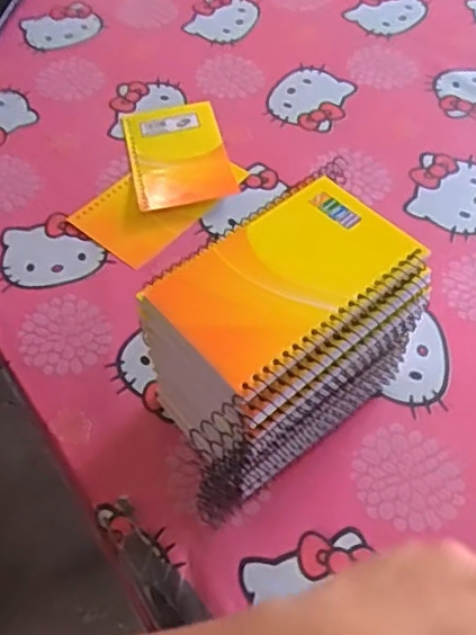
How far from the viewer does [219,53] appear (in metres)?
0.661

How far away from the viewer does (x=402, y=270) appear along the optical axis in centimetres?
35.6

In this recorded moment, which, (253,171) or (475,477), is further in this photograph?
(253,171)

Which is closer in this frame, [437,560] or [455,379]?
[437,560]

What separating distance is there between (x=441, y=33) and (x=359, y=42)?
3.20 inches

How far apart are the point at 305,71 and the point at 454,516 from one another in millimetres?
429

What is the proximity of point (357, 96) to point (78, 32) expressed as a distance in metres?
0.297

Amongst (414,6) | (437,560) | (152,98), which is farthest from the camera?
(414,6)

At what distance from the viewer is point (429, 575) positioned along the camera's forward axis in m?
0.259

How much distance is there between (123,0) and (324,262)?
0.498m

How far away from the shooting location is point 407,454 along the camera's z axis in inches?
16.45

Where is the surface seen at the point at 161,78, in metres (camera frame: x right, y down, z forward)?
(-0.072, -0.225, 0.642)

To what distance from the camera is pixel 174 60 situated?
652 millimetres

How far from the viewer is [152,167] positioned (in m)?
0.570

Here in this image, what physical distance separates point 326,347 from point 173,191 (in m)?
0.258

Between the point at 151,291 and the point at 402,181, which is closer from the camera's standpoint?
the point at 151,291

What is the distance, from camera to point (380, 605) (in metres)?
0.247

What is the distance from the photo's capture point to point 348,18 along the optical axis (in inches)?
27.18

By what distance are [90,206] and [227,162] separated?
11.9 centimetres

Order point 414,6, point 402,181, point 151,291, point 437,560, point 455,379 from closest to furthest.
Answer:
point 437,560 → point 151,291 → point 455,379 → point 402,181 → point 414,6

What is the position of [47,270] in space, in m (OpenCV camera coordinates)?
(-0.142, -0.035, 0.513)

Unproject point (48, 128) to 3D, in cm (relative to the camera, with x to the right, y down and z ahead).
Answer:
(-16.8, -16.7, 60.6)

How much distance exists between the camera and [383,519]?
397 mm
